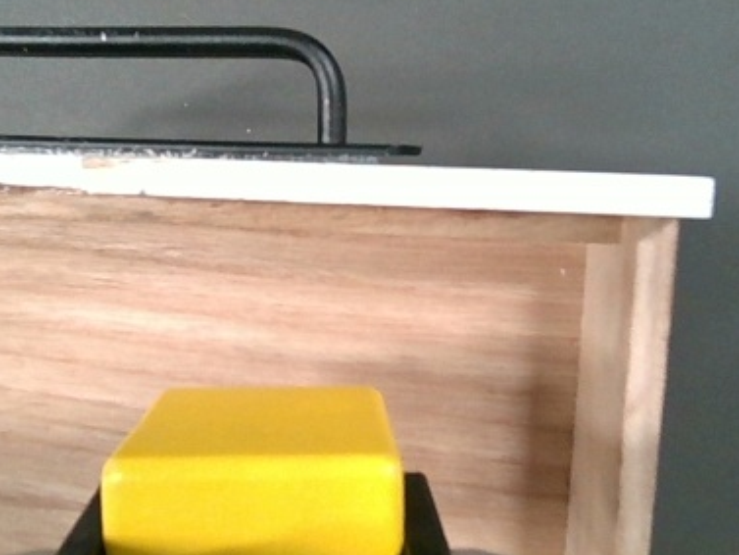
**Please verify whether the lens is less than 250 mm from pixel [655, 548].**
no

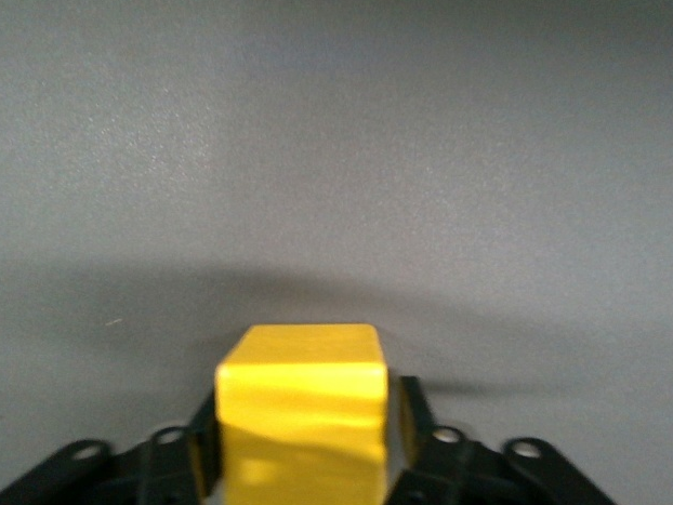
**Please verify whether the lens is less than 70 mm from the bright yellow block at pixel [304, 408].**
no

